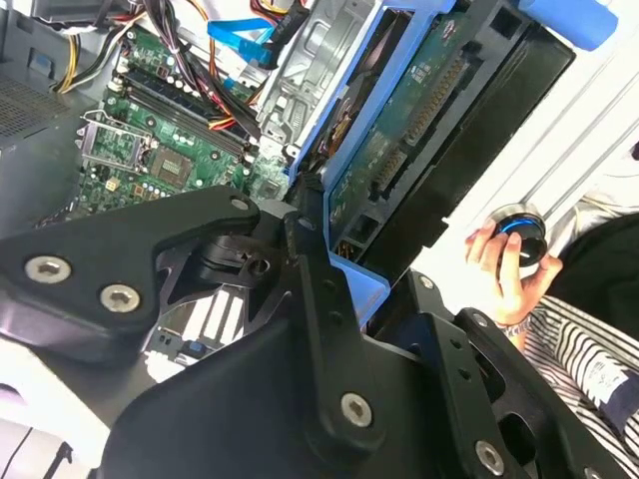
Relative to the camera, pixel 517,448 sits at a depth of 90 millimetres.
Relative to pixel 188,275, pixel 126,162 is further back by 347 millimetres.
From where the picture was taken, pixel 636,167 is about 653 millimetres away.
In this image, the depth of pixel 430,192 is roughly 112 millimetres.
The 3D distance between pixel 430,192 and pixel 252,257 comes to 53 millimetres.
